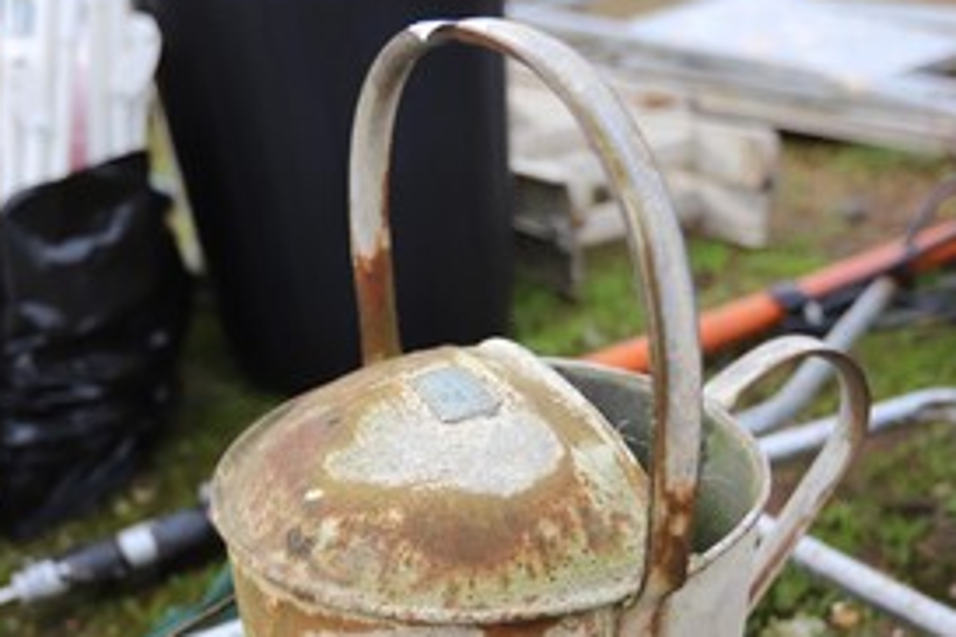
Operator: What's the distance to the watering can lid at x=439, y=491 from the camera position, in cm?
Robot: 78.1
Operator: In the real world, how long is the watering can arched handle at x=646, y=257, in cm?
Robot: 25.9
Operator: How far does the camera sit from the watering can arched handle at x=646, y=257, in cm?
Robot: 69.9
